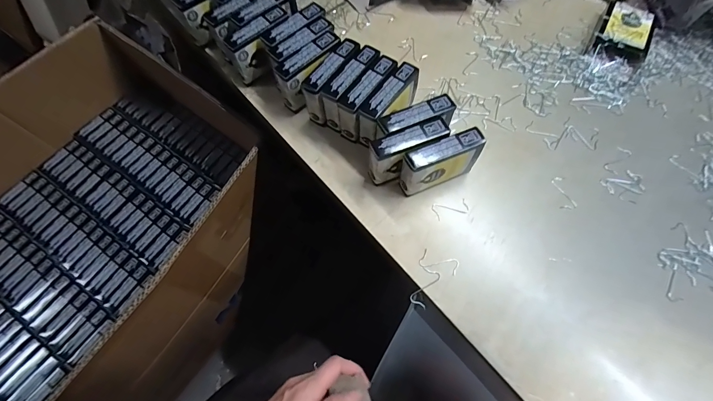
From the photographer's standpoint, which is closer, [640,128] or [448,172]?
[448,172]

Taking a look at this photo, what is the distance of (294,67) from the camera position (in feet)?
1.085

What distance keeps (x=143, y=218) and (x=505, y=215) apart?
1.621 feet

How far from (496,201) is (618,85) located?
0.210 metres

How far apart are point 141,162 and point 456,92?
482mm

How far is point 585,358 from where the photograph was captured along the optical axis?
0.288 m

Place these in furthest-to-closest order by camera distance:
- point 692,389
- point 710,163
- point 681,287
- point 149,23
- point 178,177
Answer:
1. point 149,23
2. point 178,177
3. point 710,163
4. point 681,287
5. point 692,389

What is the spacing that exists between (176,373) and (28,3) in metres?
1.093

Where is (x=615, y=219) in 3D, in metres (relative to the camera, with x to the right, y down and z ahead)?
(0.251, 0.018, 0.333)

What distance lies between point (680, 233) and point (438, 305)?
0.245 metres

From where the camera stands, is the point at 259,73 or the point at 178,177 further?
the point at 178,177

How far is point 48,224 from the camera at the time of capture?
0.508 m

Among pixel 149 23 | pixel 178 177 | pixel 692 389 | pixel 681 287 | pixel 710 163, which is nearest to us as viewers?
pixel 692 389

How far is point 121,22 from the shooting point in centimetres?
74.2

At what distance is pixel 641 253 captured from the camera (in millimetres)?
321

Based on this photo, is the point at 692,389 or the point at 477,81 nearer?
the point at 692,389

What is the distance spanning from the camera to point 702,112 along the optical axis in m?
0.378

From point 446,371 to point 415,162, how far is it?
20.9 centimetres

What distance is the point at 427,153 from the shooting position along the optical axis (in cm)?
29.6

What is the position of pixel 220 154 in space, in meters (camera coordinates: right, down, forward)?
(-0.219, -0.074, 0.552)

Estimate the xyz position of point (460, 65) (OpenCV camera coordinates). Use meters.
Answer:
(0.122, -0.158, 0.402)

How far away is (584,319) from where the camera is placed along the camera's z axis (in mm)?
299

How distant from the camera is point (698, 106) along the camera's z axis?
1.250ft
